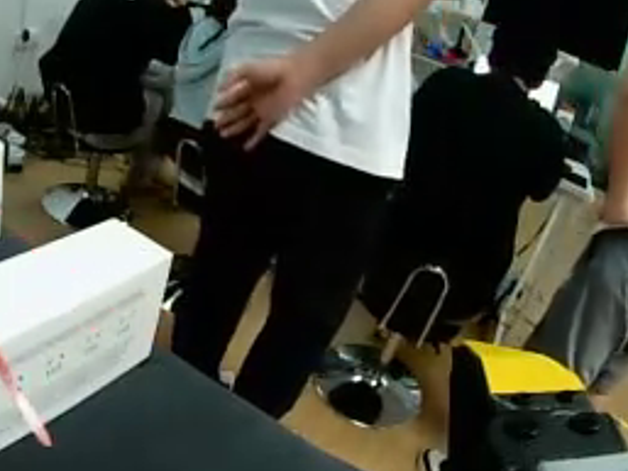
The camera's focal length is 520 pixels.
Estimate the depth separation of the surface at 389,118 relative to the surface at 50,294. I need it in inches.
Just about 19.1 inches.
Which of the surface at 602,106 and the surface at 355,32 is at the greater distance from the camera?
the surface at 602,106
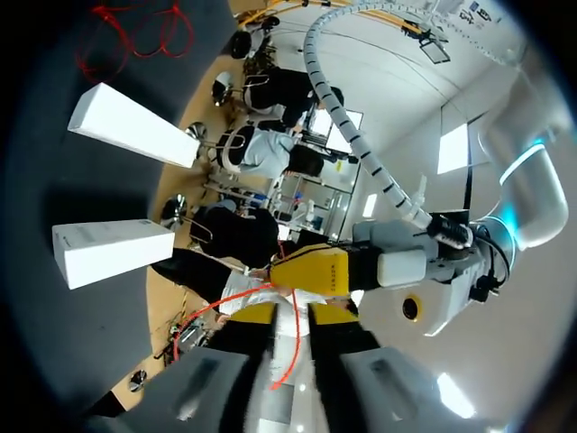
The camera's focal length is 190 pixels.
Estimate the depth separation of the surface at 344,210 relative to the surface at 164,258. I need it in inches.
Just about 207.1 inches.
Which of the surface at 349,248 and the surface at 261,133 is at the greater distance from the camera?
the surface at 261,133
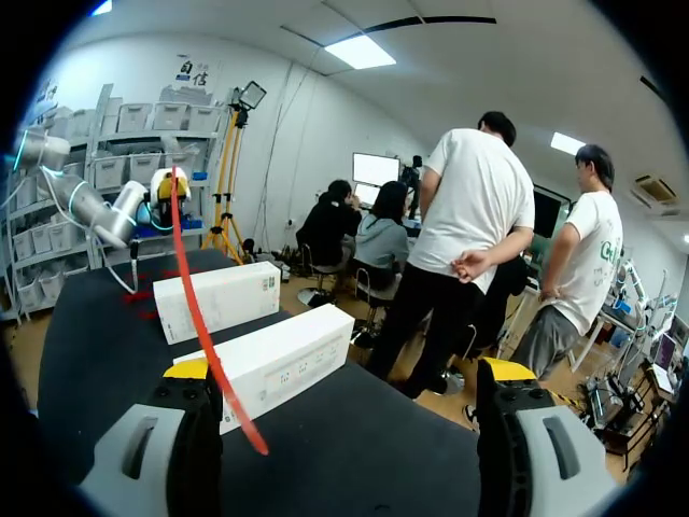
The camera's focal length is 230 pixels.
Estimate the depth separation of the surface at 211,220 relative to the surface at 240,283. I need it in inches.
Just about 63.6 inches.
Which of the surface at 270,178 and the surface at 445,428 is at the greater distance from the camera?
the surface at 270,178
